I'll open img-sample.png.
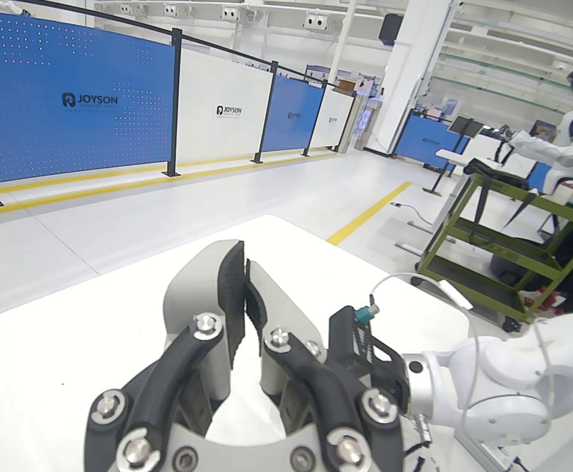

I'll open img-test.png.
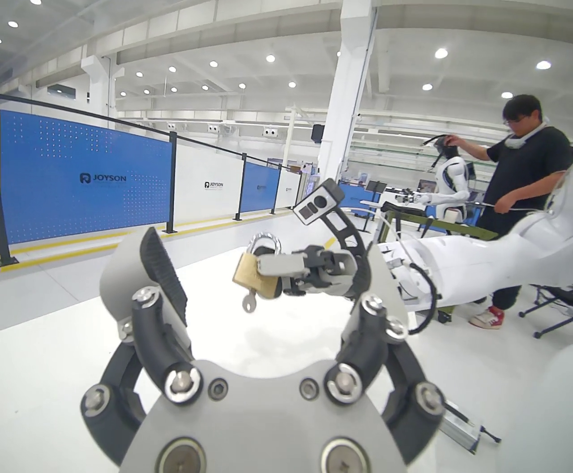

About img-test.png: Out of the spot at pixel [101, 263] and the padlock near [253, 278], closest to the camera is the padlock near [253, 278].
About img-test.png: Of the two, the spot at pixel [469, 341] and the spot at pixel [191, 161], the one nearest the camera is the spot at pixel [469, 341].
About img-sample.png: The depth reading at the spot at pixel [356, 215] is 2.90 m.
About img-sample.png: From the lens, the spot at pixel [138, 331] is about 0.38 m away.
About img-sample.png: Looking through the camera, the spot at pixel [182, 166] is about 2.85 m away.
